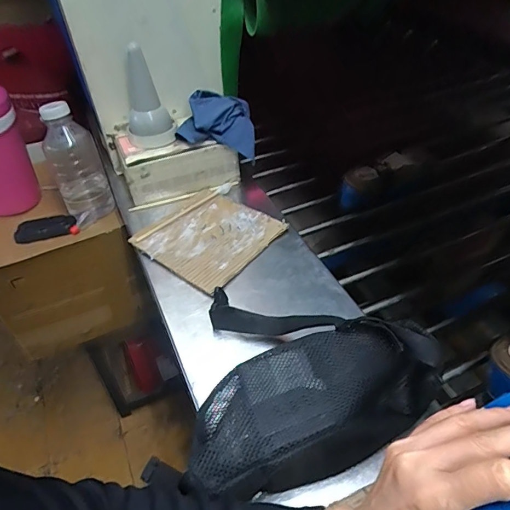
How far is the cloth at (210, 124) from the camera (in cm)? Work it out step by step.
Edges: (177, 130), (254, 152)
Actual size ≈ 14.0 cm
Apparent size = √((254 − 177)² + (152 − 130)²) = 80 px
Focal length ≈ 430 px
Depth = focal length × actual size / apparent size = 430 × 14.0 / 80 = 75.2 cm
